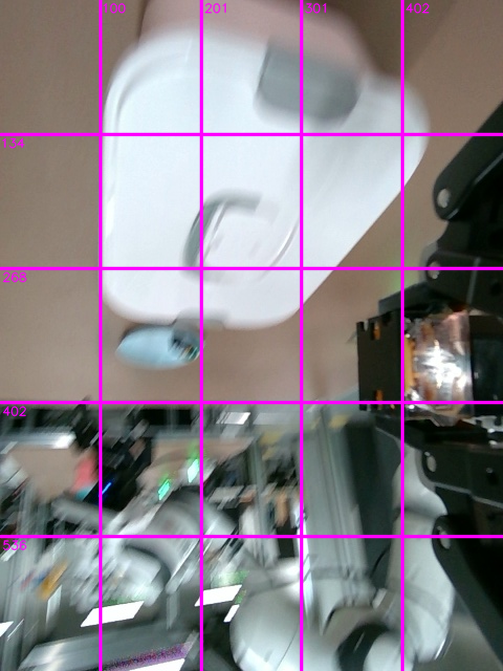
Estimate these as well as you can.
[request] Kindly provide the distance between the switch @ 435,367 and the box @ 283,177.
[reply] 8.8 in
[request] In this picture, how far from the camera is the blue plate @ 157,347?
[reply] 36.2 in
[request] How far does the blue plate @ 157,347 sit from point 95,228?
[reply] 15.7 in
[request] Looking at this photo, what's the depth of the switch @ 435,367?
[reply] 4.8 in
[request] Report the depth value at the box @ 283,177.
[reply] 12.0 in
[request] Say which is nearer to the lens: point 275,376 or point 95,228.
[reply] point 95,228
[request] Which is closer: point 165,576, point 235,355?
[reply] point 165,576
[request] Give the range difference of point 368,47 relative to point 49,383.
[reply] -28.1 in
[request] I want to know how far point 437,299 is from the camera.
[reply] 4.7 in
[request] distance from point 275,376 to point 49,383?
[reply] 24.5 in
